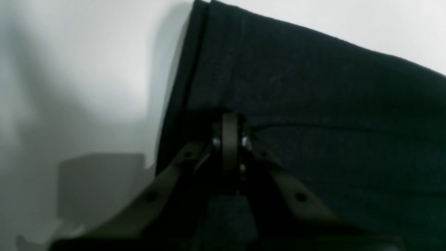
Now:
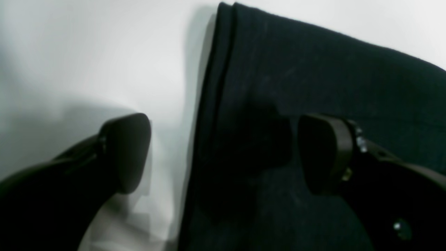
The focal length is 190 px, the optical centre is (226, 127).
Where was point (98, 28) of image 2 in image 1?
out of view
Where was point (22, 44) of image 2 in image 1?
out of view
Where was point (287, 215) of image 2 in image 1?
hidden
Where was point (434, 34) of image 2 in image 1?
out of view
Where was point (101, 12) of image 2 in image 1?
out of view
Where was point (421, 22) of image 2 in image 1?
out of view
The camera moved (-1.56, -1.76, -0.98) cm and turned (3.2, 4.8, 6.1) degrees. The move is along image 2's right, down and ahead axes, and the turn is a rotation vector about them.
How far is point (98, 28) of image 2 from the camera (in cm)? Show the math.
Same point in image 1: out of view, so can't triangulate
Estimated depth ≈ 12.0 cm
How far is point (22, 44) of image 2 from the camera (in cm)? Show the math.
Same point in image 1: out of view, so can't triangulate
Estimated depth ≈ 11.4 cm
